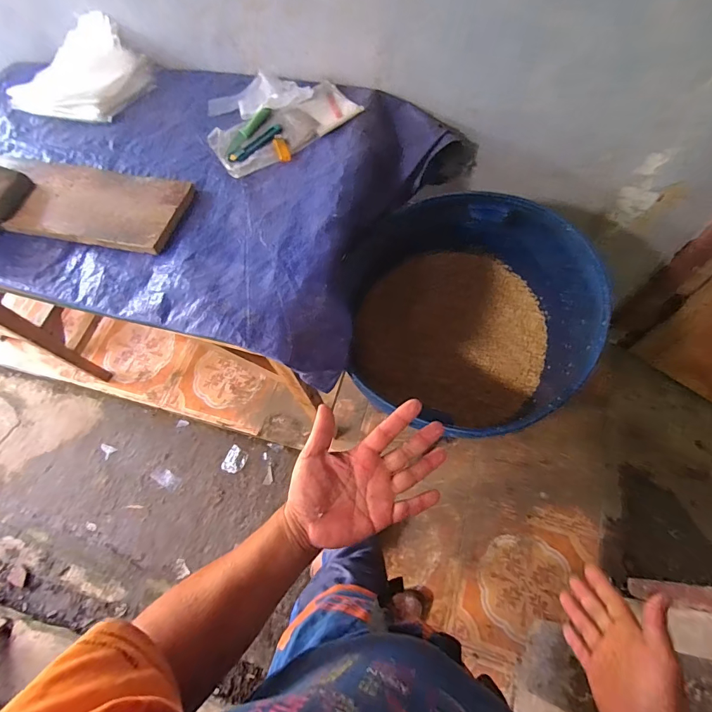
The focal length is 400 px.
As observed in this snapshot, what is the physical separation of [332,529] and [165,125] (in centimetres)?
99.5

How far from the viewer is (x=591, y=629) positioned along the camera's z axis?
479 millimetres

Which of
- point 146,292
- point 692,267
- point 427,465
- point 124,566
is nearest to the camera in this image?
point 427,465

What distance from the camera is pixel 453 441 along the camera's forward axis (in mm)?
1399

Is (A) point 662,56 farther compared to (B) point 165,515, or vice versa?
(B) point 165,515

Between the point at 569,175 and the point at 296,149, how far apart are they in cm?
68.5

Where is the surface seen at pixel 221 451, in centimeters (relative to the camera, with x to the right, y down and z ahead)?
(-49.3, 34.9, 146.1)

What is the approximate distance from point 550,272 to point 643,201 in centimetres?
27.3

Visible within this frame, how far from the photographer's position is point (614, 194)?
1.02 meters

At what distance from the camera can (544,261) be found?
1.08 meters

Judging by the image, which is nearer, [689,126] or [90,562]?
[689,126]

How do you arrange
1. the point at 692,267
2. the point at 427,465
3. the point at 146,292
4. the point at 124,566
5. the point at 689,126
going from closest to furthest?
the point at 427,465 → the point at 146,292 → the point at 689,126 → the point at 692,267 → the point at 124,566

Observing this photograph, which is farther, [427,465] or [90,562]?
[90,562]

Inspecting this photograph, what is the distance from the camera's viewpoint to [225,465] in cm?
143.9

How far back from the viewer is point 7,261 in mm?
759

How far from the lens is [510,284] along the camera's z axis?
1.22 m

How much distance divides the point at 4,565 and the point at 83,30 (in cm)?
156.5

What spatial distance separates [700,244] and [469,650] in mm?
1283

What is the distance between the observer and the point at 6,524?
136.3 centimetres

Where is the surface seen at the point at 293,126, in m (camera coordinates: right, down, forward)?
(-0.137, -0.505, 0.878)

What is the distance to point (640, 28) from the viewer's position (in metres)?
0.74

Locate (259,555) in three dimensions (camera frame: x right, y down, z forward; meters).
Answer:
(-0.094, 0.194, 0.388)

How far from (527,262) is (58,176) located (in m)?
1.18
